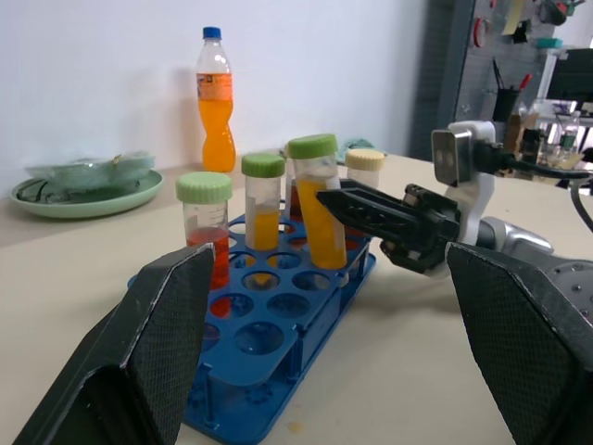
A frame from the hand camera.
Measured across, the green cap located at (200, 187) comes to 1.3 inches.
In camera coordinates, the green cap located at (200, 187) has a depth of 8.6 inches.
